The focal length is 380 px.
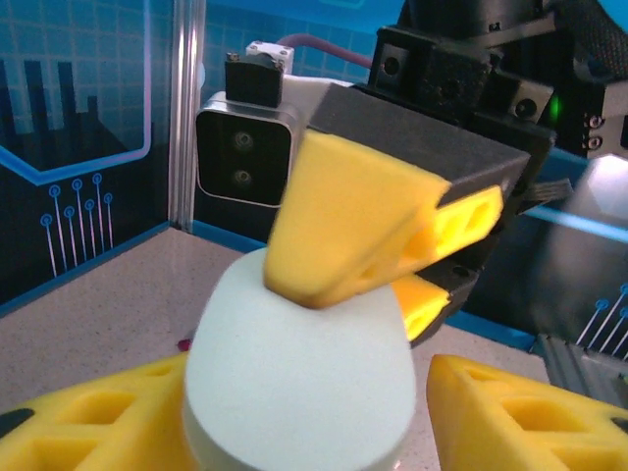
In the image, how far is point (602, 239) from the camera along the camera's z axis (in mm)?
577

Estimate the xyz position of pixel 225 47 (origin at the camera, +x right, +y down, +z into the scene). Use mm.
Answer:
(-156, -328, 666)

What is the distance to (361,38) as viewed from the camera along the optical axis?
59.0cm

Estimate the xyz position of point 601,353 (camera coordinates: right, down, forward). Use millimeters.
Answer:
(483, 200, 636)

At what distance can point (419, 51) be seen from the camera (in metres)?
0.12

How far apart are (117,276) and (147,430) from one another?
60.3cm

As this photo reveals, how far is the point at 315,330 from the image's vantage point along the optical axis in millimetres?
75

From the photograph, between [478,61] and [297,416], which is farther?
[478,61]

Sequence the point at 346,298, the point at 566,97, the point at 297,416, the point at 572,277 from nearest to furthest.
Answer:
1. the point at 297,416
2. the point at 346,298
3. the point at 566,97
4. the point at 572,277

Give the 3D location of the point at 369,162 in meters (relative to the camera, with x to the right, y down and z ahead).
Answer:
(0.011, -0.015, 0.077)

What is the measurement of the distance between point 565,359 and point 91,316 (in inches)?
28.08

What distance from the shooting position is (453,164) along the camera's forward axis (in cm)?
8.2

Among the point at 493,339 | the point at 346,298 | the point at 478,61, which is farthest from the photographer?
the point at 493,339

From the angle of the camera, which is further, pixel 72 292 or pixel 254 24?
pixel 254 24

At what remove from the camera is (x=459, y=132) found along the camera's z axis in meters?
0.09

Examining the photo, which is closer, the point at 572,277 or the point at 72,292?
the point at 72,292

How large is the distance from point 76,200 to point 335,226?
0.62 m

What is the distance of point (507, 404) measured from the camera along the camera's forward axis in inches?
2.72

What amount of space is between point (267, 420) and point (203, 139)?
12.8cm

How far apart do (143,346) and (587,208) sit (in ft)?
2.16

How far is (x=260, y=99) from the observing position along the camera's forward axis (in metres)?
0.16

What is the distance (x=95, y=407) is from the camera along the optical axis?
0.225ft

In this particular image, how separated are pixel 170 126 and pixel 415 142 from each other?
2.372 ft
